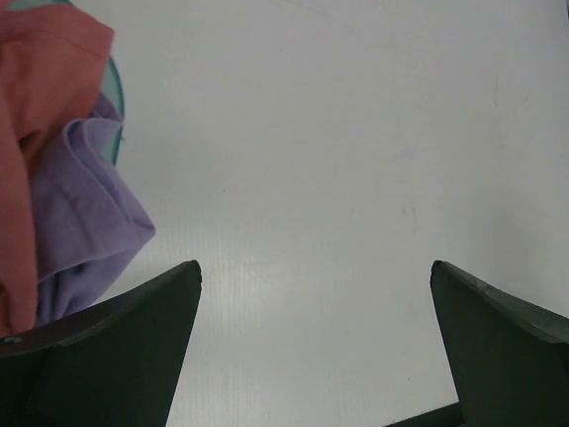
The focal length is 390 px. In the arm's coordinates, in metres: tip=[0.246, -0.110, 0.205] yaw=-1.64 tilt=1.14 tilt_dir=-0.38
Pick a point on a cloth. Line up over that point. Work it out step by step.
Cloth: at (93, 227)
Going straight down, the gripper lands at: (183, 281)
Offset right in the picture ≈ -0.070 m
Offset up in the picture ≈ 0.022 m
Picture right, in the arm's axes = (cos(yaw), sin(yaw)) = (cos(-1.64), sin(-1.64)) = (-0.069, -0.998)
Picture up, in the arm's axes = (-sin(yaw), cos(yaw)) = (0.998, -0.069)
Move = offset right · picture right + offset up · picture up = -0.070 · (-0.069, -0.998) + 0.022 · (0.998, -0.069) = (0.027, 0.068) m
New position = tip + move = (0.246, -0.110) + (0.027, 0.068) = (0.273, -0.042) m
Length of the move = √(0.027² + 0.068²) = 0.073 m
Already lined up (within 0.02 m)? 0.073 ≥ 0.02, so no
